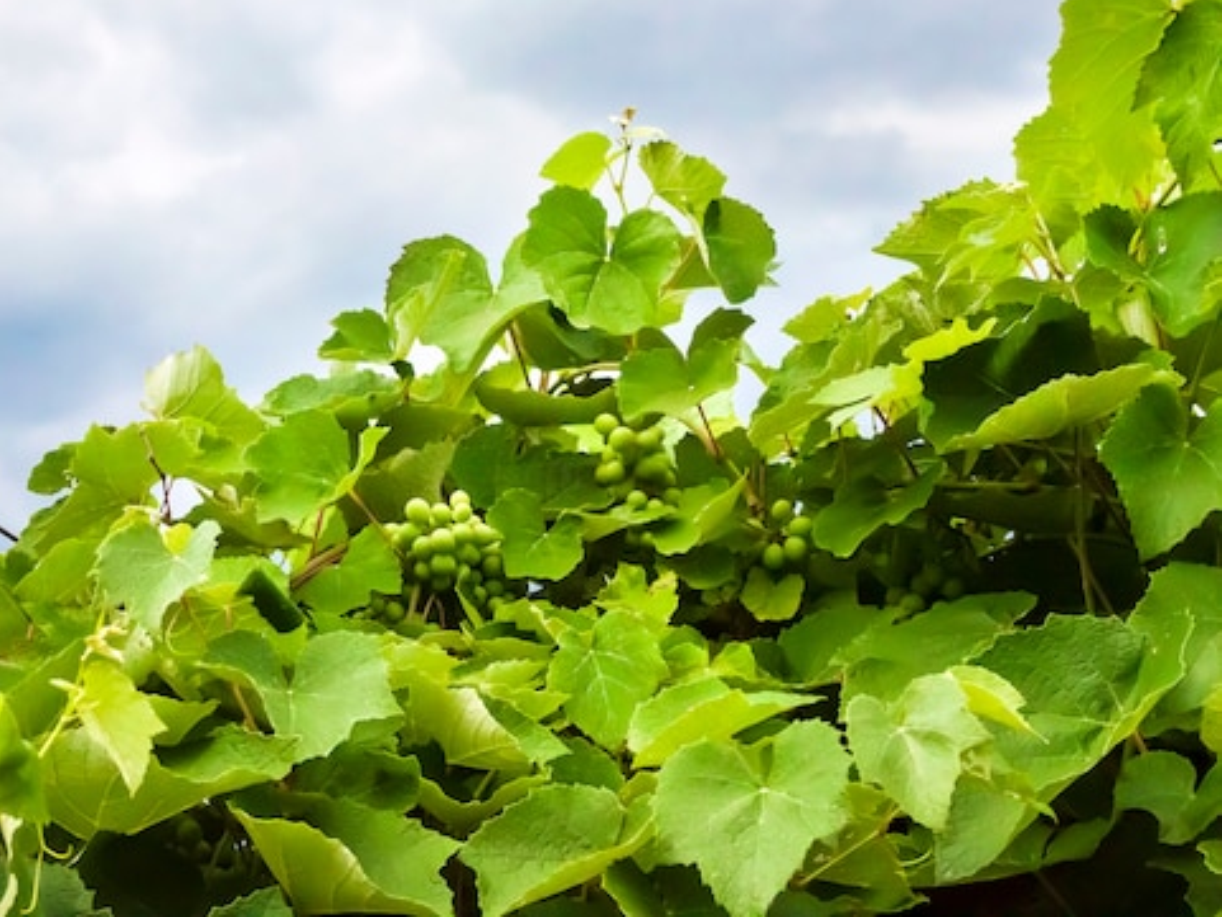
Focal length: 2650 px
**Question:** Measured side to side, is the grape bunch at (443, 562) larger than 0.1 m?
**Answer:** no

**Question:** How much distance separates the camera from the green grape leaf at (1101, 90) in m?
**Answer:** Roughly 1.44 m from the viewpoint.

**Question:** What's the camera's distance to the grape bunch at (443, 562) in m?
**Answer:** Around 1.46 m.

